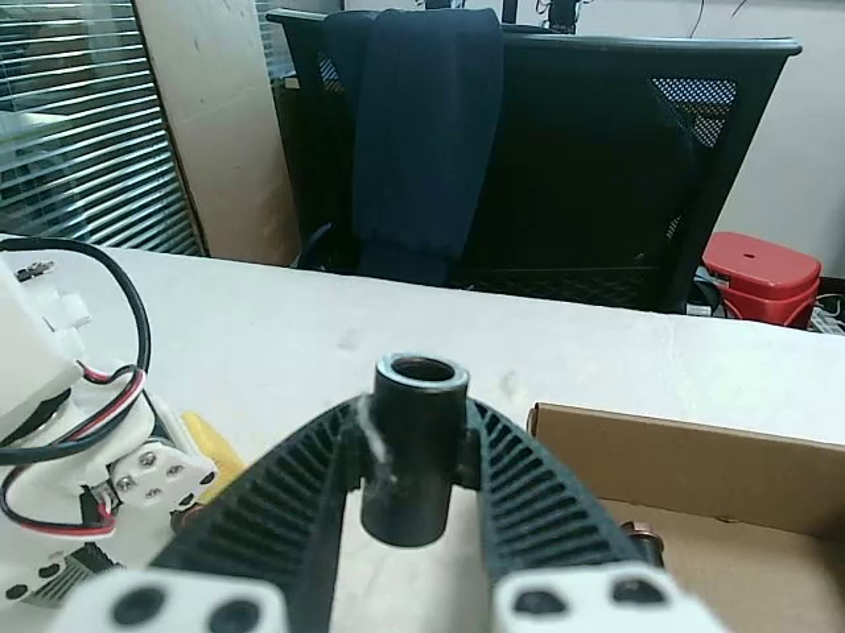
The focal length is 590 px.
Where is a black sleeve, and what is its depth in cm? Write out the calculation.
Location: (416, 456)
Edge pixels: (369, 448), (463, 452)
Apparent size = √((463 - 369)² + (452 - 448)²) = 94 px
Real size ≈ 2.0 cm
Distance = focal length · real size / apparent size = 590 · 2.0 / 94 = 12.6 cm
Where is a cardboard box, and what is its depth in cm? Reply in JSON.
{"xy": [687, 462], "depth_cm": 28.0}
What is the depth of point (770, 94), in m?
0.54
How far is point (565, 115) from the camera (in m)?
0.56
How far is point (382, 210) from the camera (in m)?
0.53
